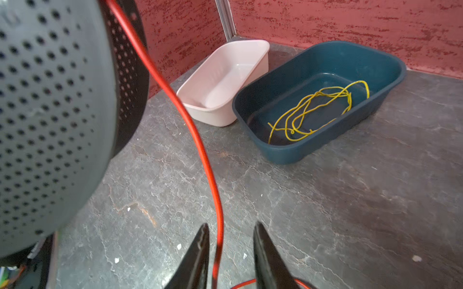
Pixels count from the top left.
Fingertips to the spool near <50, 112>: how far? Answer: 3.8 inches.
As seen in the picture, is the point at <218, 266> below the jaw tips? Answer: Yes.
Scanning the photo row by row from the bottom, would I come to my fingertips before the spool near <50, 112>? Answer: Yes.
